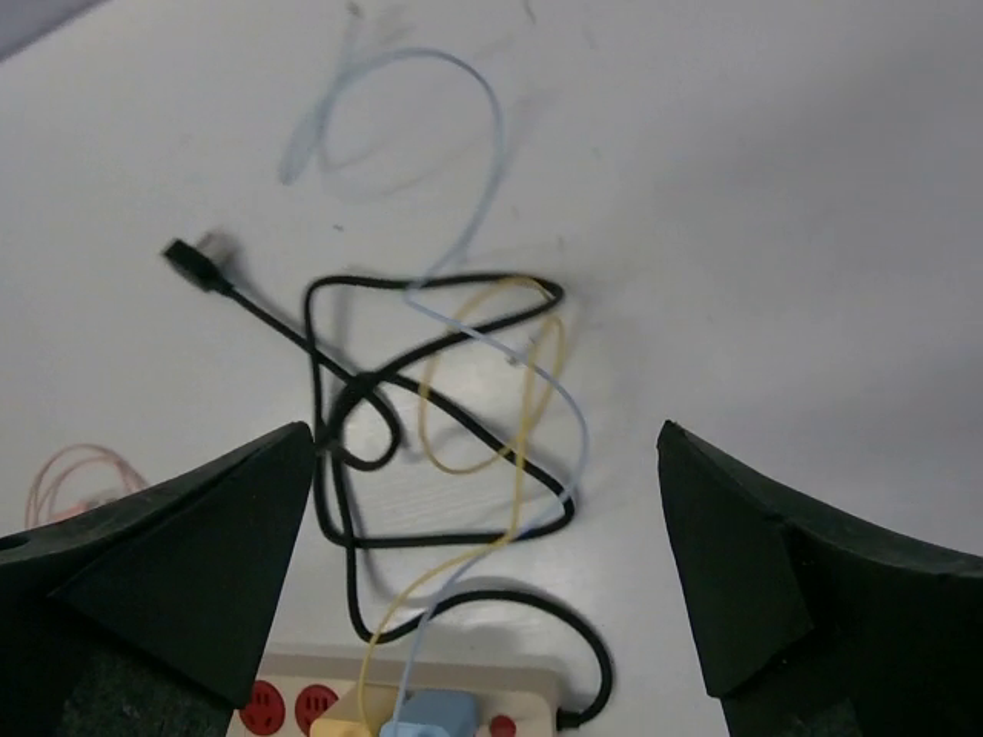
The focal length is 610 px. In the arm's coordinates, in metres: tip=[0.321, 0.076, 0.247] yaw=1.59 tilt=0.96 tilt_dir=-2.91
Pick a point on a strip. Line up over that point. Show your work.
Strip: at (530, 684)
Spot straight below the gripper: (612, 413)
Gap right in the image ~ -0.047 m
Gap up in the image ~ -0.166 m
Image right, in the arm's axes = (cos(yaw), sin(yaw)) = (cos(1.59), sin(1.59)) = (-0.019, 1.000)
Image up, in the arm's axes = (-sin(yaw), cos(yaw)) = (-1.000, -0.019)
Move = gap right * image right + gap up * image up = -0.047 * (-0.019, 1.000) + (-0.166) * (-1.000, -0.019) = (0.167, -0.044) m
Target = tip + move = (0.321, 0.076) + (0.167, -0.044) = (0.488, 0.032) m
Distance to move = sqrt(0.167**2 + (-0.044)**2) = 0.173 m
Lined up before the move (within 0.02 m)? 0.173 >= 0.02, so no
